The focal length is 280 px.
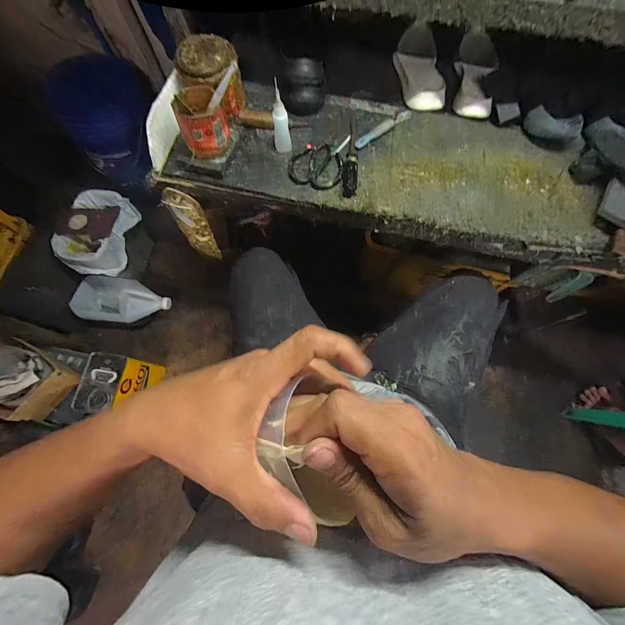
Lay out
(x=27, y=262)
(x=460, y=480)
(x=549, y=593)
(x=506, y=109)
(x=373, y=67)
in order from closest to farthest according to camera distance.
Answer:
(x=460, y=480)
(x=549, y=593)
(x=506, y=109)
(x=373, y=67)
(x=27, y=262)

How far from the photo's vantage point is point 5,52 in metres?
0.970

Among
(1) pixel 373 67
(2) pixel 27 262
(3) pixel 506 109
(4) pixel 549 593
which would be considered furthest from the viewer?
(2) pixel 27 262

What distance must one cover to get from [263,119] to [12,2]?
1.082 m

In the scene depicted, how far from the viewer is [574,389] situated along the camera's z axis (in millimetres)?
1040

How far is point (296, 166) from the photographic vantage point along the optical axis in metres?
0.541

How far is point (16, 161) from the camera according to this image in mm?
1171

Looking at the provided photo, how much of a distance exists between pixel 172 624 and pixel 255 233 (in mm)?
935

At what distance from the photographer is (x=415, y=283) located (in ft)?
3.034

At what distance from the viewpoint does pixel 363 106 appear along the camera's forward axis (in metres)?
0.603

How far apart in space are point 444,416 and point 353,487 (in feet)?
1.169

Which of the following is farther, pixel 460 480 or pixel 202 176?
pixel 202 176

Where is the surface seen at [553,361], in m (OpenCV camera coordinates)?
(0.913, 0.187, 1.078)

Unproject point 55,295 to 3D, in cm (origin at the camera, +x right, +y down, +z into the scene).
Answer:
(-88.7, -5.8, 98.0)

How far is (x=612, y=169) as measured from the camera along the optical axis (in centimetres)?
49.7

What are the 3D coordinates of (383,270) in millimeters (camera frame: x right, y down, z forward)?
(237, -142, 949)

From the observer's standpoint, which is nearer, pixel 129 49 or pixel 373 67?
pixel 373 67

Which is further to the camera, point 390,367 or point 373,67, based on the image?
point 373,67

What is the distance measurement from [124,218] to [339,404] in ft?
3.400

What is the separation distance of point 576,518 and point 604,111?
76.2 centimetres

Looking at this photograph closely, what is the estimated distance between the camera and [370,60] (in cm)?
61.3

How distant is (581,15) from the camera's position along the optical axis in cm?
40.0

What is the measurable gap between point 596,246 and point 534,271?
0.117m
